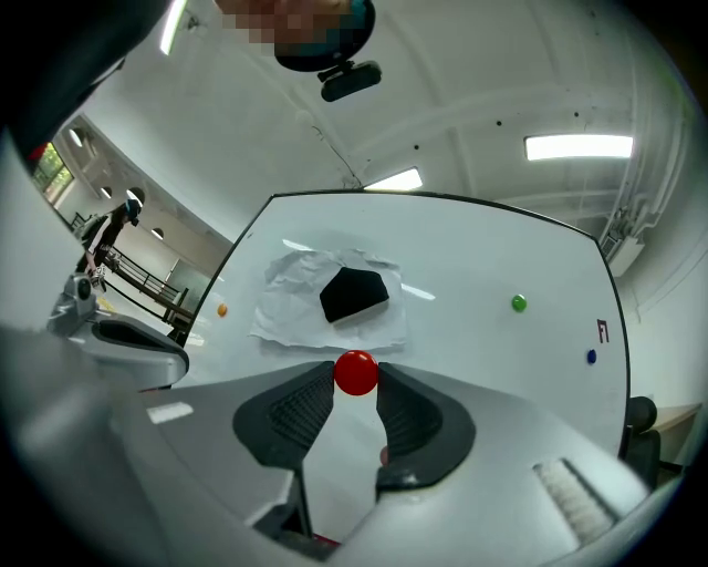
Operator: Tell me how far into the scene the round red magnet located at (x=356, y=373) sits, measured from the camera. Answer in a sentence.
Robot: From where the picture was taken, the round red magnet located at (x=356, y=373) is about 10.4 centimetres away.
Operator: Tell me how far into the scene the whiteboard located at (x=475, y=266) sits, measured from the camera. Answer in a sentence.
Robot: From where the picture was taken, the whiteboard located at (x=475, y=266) is about 29.1 centimetres away.
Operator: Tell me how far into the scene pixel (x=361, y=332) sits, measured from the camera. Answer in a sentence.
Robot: From where the picture was taken, pixel (x=361, y=332) is about 27.2 centimetres away.
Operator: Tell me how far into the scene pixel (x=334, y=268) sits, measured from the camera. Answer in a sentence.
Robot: From where the picture was taken, pixel (x=334, y=268) is about 34.1 centimetres away.
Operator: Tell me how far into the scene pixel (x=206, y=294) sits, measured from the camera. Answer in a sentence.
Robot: From where the picture was taken, pixel (x=206, y=294) is about 39.9 centimetres away.
